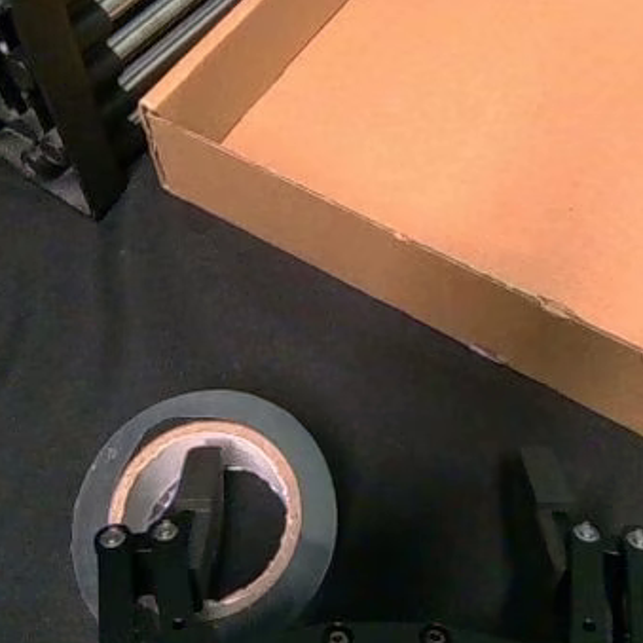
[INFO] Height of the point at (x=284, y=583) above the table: 0.022 meters
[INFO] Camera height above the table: 0.195 meters
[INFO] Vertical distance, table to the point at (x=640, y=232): 0.000 meters
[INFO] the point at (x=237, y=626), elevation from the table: 0.022 meters
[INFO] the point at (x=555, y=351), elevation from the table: 0.020 meters
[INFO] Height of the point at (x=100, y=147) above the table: 0.027 meters
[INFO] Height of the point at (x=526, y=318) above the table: 0.028 meters
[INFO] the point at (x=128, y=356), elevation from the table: 0.000 meters
